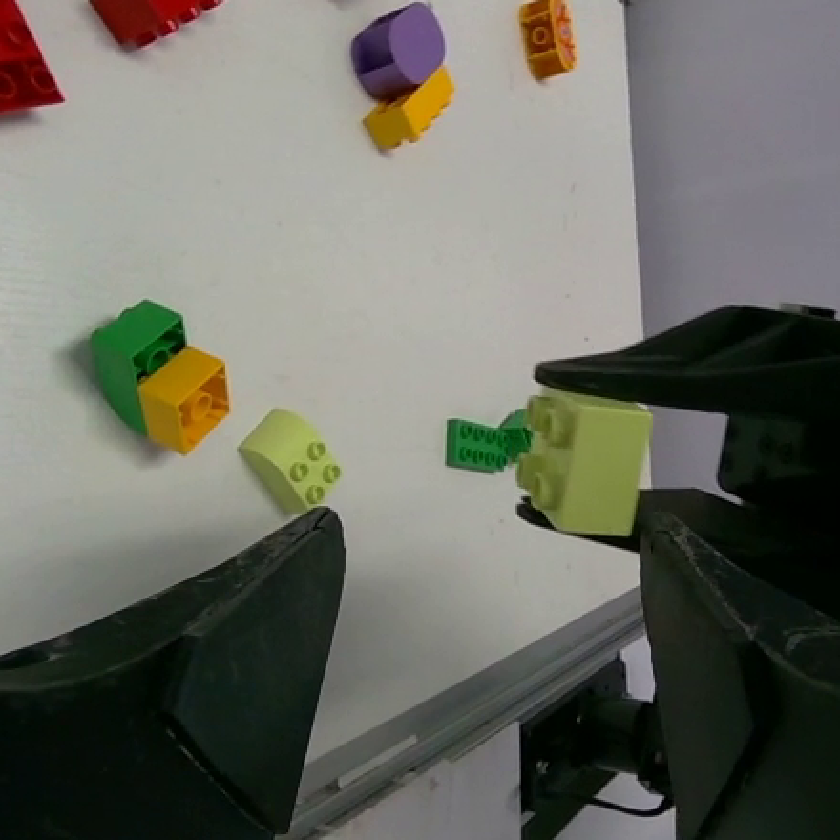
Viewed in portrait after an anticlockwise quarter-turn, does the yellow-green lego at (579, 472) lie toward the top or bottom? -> top
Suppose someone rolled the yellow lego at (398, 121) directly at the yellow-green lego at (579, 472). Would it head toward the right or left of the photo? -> right
